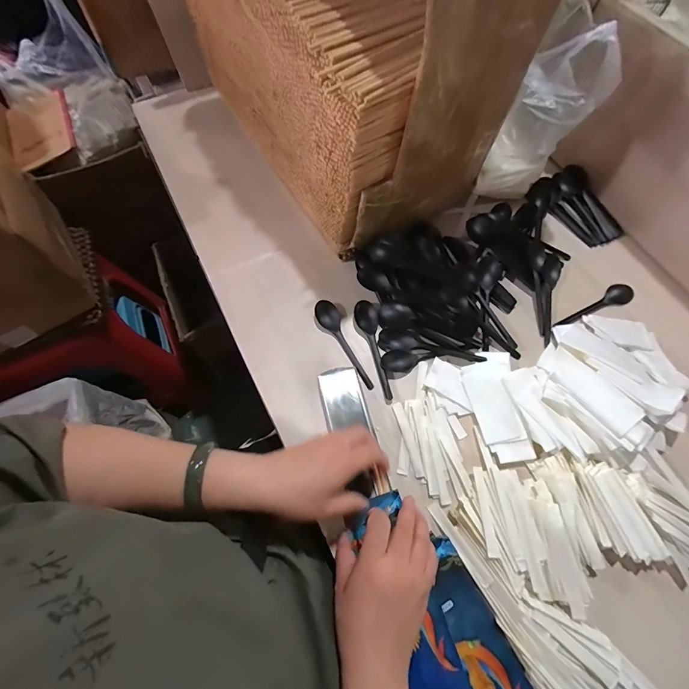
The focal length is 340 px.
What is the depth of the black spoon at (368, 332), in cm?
47.2
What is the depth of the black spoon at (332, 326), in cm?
47.9
